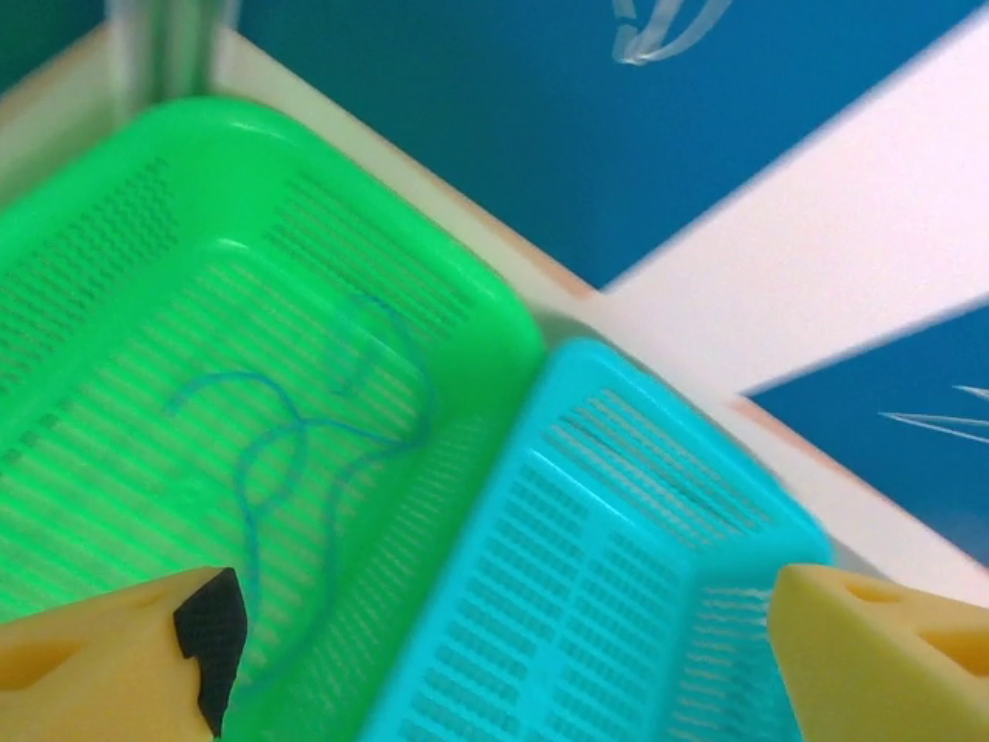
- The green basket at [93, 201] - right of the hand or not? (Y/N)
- N
